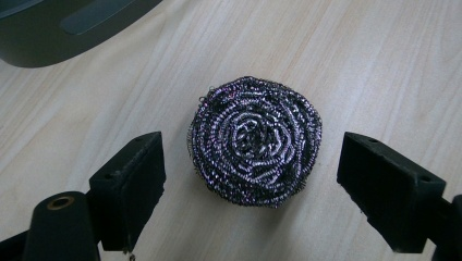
Give your best guess for how wide the round steel-wool scourer is. Answer: 0.053 metres.
